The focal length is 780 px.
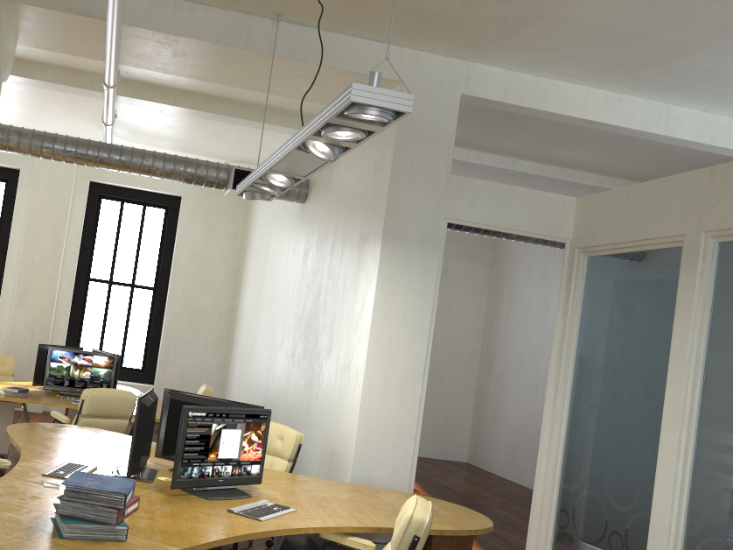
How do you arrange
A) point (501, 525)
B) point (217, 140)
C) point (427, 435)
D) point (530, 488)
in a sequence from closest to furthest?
point (501, 525) < point (217, 140) < point (530, 488) < point (427, 435)

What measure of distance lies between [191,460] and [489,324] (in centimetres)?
1059

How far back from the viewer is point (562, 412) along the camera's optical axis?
721cm

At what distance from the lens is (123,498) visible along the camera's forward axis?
3.45m

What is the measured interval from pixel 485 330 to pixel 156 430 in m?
7.91

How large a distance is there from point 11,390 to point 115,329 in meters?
12.5

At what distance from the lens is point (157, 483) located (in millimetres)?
4821

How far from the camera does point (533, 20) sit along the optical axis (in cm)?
628

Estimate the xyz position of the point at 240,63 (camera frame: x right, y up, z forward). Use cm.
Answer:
(-111, 188, 686)

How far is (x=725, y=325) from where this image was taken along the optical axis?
5760mm

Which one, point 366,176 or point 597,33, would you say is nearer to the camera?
point 597,33

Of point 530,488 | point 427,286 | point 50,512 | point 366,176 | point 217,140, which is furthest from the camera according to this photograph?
point 530,488

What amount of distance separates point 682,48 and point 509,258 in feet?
26.1

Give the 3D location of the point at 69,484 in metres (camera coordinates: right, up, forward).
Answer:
(-1.37, -0.97, 3.40)

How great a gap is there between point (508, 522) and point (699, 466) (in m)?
4.16

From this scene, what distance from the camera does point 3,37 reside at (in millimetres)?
6092

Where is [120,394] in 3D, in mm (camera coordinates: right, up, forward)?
(-2472, -1208, 7529)

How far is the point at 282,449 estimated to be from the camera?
6.65m

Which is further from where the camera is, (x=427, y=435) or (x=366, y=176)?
(x=427, y=435)

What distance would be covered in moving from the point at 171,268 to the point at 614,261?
8034 millimetres

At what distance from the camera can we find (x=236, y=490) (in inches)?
195

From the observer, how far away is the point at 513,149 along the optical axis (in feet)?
32.6

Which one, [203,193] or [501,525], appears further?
[203,193]
